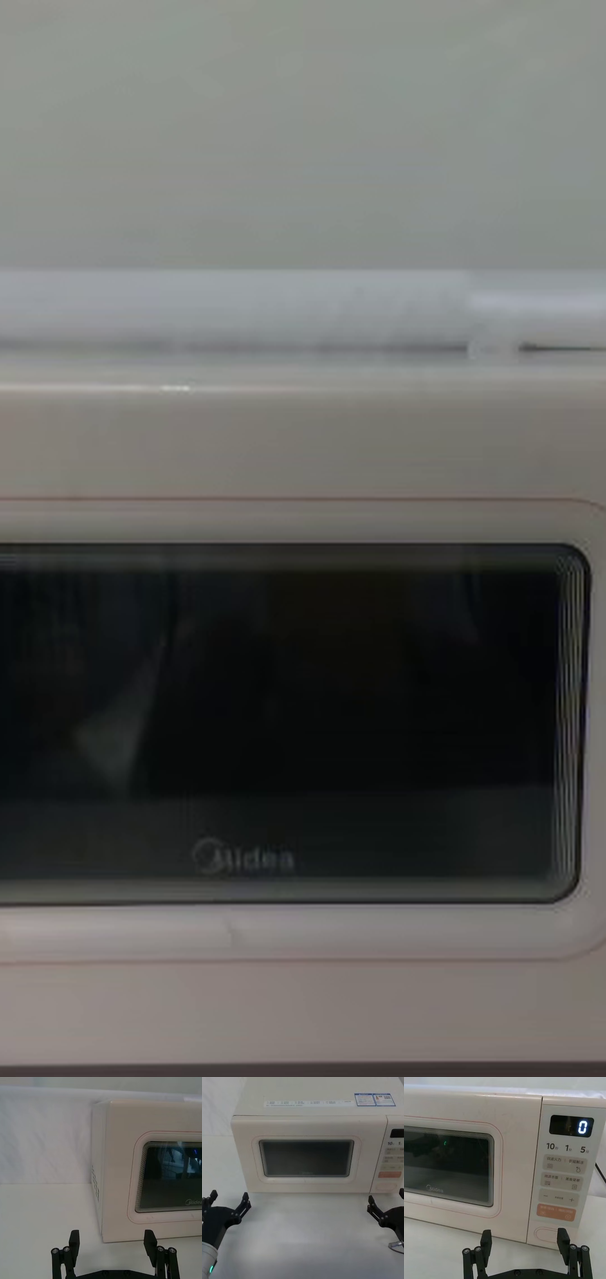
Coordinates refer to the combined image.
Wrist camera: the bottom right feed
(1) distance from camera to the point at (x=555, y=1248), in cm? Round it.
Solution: 28 centimeters.
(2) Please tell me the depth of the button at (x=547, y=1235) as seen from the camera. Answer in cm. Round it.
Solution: 27 centimeters.
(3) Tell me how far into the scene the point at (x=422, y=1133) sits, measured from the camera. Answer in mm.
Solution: 277 millimeters.
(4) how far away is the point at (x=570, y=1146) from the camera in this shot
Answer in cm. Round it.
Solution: 22 centimeters.
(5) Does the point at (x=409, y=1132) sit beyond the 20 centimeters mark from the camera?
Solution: Yep.
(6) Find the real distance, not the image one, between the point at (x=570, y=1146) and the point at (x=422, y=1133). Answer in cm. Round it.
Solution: 23 centimeters.
